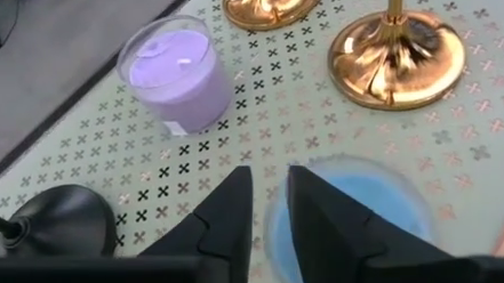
[request] By how much should the gripper move forward to bring its tips level with the purple holder near 176,78? Report lengths in centimeters. Number only.
[reply] 8.5
[request] Looking at the image, does the purple holder near 176,78 sit to the right of the end effector?
[reply] Nope.
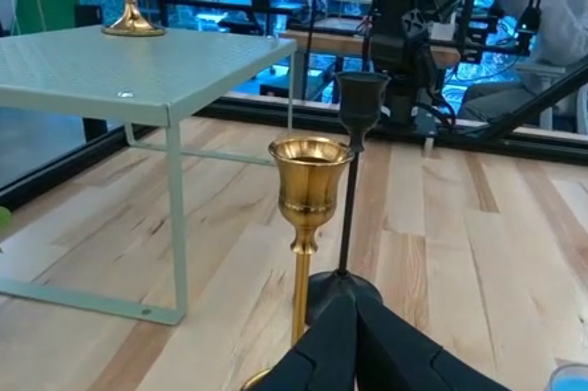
[request] By how much should the gripper move forward to bring its tips level with the black stemmed holder near 356,111? Report lengths in centimeters. Number only.
[reply] 17.2
[request] Looking at the image, does the black stemmed holder near 356,111 sit to the right of the end effector?
[reply] Yep.
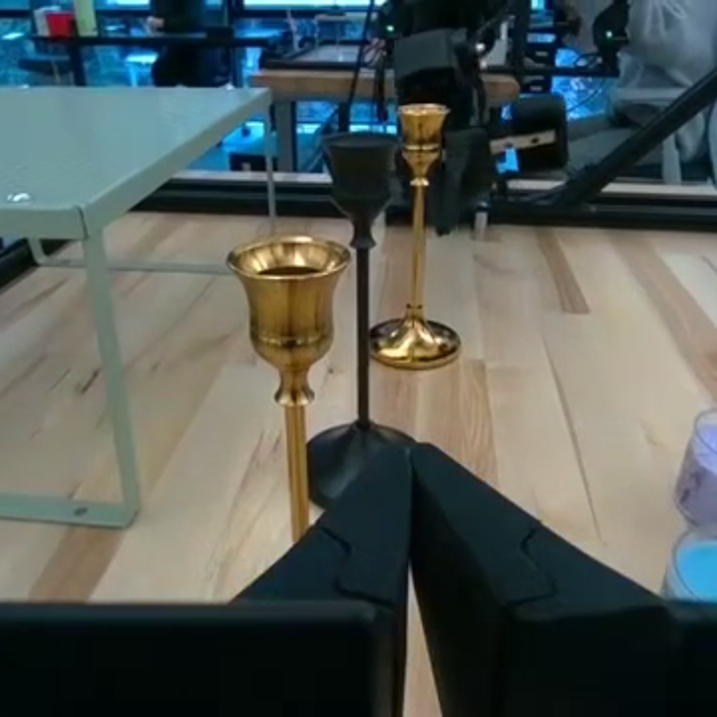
[request] By how much should the gripper move forward to bring its tips level with the gold holder near 291,299? Report lengths in centimeters. Number only.
[reply] 7.0
[request] Looking at the image, does the gold holder near 291,299 sit to the right of the end effector?
[reply] Nope.
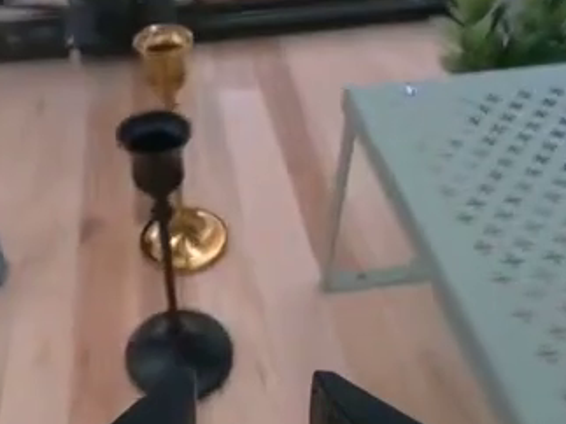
[request] By how much should the gripper move forward to bring its tips level with the black holder near 176,335? Report lengths in centimeters. Number only.
[reply] 22.8
[request] Looking at the image, does the black holder near 176,335 sit to the right of the end effector?
[reply] Nope.
